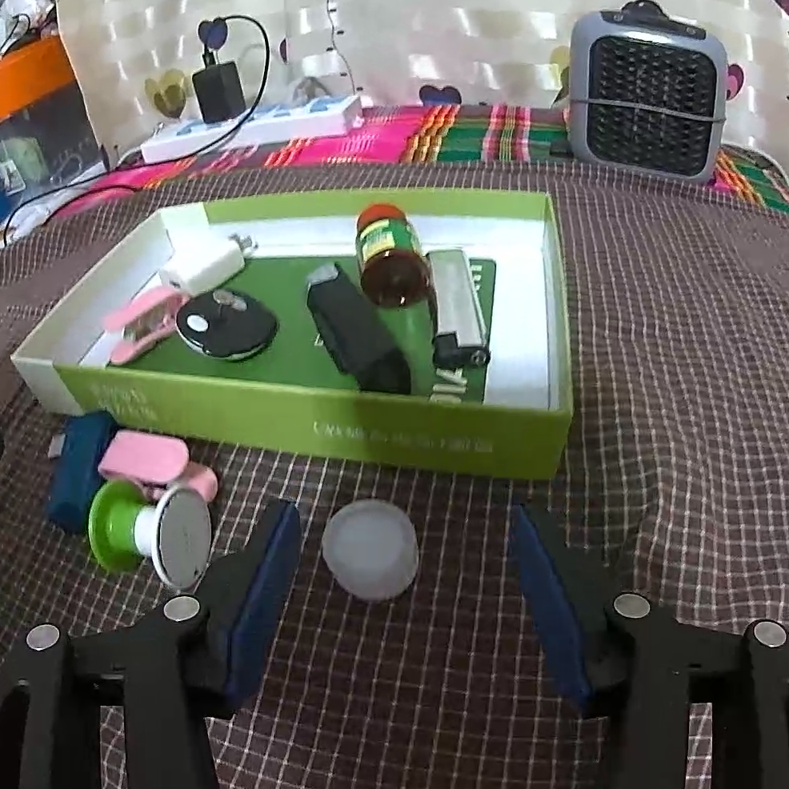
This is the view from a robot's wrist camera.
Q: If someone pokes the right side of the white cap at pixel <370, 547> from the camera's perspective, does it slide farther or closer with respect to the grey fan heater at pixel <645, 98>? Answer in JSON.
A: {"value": "farther"}
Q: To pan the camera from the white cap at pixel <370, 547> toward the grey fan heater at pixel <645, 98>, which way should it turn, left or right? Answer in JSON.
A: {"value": "right"}
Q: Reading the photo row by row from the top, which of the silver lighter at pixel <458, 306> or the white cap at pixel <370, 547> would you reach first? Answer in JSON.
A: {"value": "the silver lighter"}
